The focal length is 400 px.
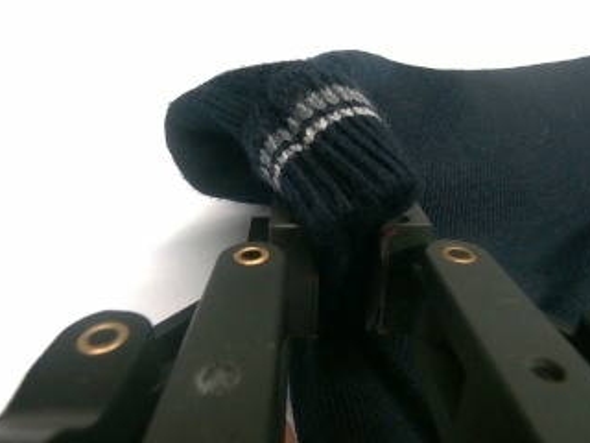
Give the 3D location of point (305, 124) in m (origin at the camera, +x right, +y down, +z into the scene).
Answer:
(0.002, -0.022, 0.091)

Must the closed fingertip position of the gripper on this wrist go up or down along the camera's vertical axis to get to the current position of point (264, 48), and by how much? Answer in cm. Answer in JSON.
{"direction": "up", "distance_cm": 8.3}

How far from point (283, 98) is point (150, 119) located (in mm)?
104

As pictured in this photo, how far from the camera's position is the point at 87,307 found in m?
0.141

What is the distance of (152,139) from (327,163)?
0.110 metres

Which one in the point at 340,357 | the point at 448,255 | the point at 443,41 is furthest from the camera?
the point at 443,41

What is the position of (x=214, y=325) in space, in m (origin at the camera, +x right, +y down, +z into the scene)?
(-0.012, 0.016, 0.062)

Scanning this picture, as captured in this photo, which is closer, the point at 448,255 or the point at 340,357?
the point at 448,255

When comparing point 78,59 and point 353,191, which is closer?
point 353,191

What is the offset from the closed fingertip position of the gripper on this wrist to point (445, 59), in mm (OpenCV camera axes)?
(72, -83, 105)

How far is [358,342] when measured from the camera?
101mm

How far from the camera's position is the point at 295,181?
9.0cm

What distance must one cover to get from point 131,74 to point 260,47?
63mm

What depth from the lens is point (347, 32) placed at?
0.701 ft

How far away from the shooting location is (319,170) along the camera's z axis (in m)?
0.089

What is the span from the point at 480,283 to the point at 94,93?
0.581 feet

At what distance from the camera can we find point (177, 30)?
0.202 meters

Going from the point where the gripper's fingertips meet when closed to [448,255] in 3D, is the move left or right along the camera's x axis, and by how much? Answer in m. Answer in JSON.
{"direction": "right", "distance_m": 0.021}

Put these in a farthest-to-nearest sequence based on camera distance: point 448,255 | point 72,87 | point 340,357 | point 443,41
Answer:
point 443,41 > point 72,87 > point 340,357 > point 448,255

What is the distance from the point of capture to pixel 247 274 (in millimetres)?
73

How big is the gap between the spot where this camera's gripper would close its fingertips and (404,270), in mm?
29

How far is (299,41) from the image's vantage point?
0.678 ft

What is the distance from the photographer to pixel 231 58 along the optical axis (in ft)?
0.649

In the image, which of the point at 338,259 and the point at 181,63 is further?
the point at 181,63

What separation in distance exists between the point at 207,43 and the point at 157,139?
62 millimetres

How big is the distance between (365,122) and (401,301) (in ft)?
0.136

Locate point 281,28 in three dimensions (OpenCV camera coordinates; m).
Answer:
(-0.007, -0.101, 0.211)
